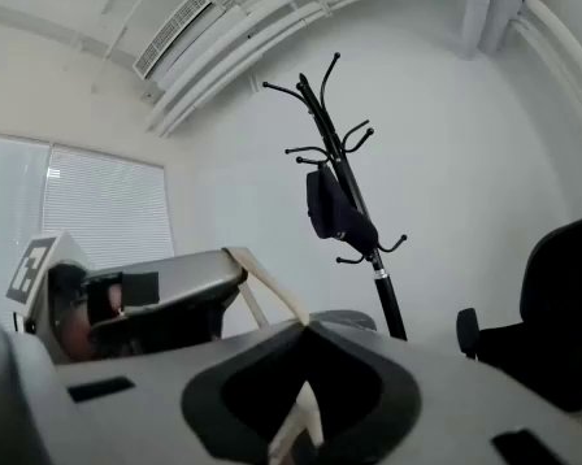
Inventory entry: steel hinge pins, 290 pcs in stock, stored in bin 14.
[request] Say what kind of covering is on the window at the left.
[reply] white blinds
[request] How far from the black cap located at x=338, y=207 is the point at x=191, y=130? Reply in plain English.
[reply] distance from the point at x=191, y=130 to the black cap located at x=338, y=207 is roughly 2.38 m
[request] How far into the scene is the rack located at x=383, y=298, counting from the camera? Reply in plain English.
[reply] The distance from the camera to the rack located at x=383, y=298 is 0.53 m.
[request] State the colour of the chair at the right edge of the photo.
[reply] black
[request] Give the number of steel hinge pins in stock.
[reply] 290 pcs
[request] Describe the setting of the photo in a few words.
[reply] an indoor room, like an office
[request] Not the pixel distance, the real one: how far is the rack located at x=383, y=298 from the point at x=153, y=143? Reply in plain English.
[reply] The actual distance between the rack located at x=383, y=298 and the point at x=153, y=143 is close to 2.45 m.
